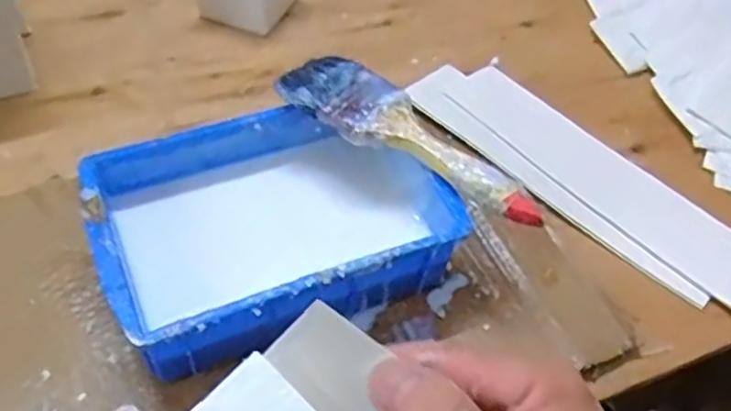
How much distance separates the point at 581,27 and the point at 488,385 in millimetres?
454

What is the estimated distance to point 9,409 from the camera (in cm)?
39.0

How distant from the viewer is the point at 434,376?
0.276 meters

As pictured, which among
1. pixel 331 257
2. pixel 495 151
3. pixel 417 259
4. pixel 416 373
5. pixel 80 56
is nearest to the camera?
pixel 416 373

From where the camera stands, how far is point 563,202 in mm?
507

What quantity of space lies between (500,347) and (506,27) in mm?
326

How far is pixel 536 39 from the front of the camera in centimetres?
63.0

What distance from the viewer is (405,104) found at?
443mm

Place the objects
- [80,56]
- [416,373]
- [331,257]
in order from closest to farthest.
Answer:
[416,373] < [331,257] < [80,56]

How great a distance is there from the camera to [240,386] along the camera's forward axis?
0.926ft

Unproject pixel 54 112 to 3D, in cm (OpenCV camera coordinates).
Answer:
(-23.5, -7.0, 54.1)

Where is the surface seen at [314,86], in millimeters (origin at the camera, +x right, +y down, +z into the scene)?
(-32, -75, 451)

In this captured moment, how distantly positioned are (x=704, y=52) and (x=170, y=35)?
45.0cm

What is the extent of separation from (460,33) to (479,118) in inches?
4.80

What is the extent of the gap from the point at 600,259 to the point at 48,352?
0.351m

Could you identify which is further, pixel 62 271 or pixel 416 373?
pixel 62 271

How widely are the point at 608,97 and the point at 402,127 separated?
235mm

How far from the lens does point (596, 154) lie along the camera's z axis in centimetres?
53.6

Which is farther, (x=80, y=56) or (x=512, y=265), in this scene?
(x=80, y=56)

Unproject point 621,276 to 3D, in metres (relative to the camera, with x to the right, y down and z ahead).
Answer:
(0.170, 0.047, 0.475)

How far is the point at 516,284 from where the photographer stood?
462 mm

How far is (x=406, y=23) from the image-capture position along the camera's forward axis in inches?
24.92

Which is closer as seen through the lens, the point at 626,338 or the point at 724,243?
the point at 626,338
